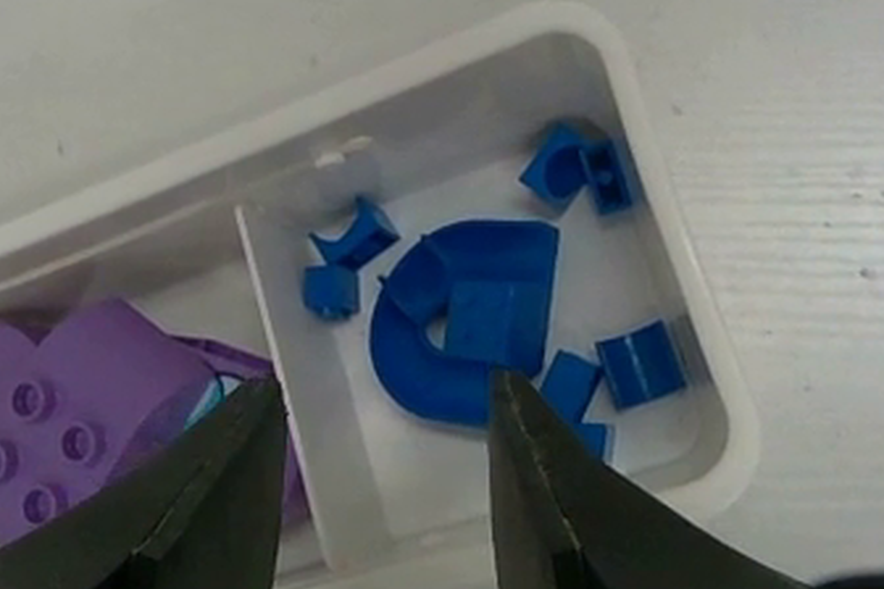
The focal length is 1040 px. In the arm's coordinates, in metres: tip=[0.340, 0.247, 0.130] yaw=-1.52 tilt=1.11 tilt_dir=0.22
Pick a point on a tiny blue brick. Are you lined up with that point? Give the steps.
Tiny blue brick: at (640, 361)
Where the gripper would land, going straight down: (542, 431)
Error right in the picture ≈ 0.026 m
Error up in the picture ≈ 0.014 m
Picture right, in the arm's axes = (cos(yaw), sin(yaw)) = (cos(-1.52), sin(-1.52)) = (0.051, -0.999)
Picture up, in the arm's axes = (-sin(yaw), cos(yaw)) = (0.999, 0.051)
Move = error right × picture right + error up × picture up = 0.026 × (0.051, -0.999) + 0.014 × (0.999, 0.051) = (0.015, -0.025) m
Goal = tip + move = (0.340, 0.247) + (0.015, -0.025) = (0.355, 0.222) m
Distance to move = √(0.015² + (-0.025)²) = 0.029 m
Lined up (within 0.02 m)? 0.029 ≥ 0.02, so no
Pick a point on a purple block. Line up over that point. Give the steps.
Purple block: at (85, 400)
Where the gripper would land, going straight down: (542, 431)
Error right in the picture ≈ -0.085 m
Error up in the picture ≈ 0.005 m
Picture right, in the arm's axes = (cos(yaw), sin(yaw)) = (cos(-1.52), sin(-1.52)) = (0.051, -0.999)
Picture up, in the arm's axes = (-sin(yaw), cos(yaw)) = (0.999, 0.051)
Move = error right × picture right + error up × picture up = -0.085 × (0.051, -0.999) + 0.005 × (0.999, 0.051) = (0.001, 0.085) m
Goal = tip + move = (0.340, 0.247) + (0.001, 0.085) = (0.341, 0.332) m
Distance to move = √(0.001² + 0.085²) = 0.085 m
Lined up before the move (within 0.02 m)? 0.085 ≥ 0.02, so no
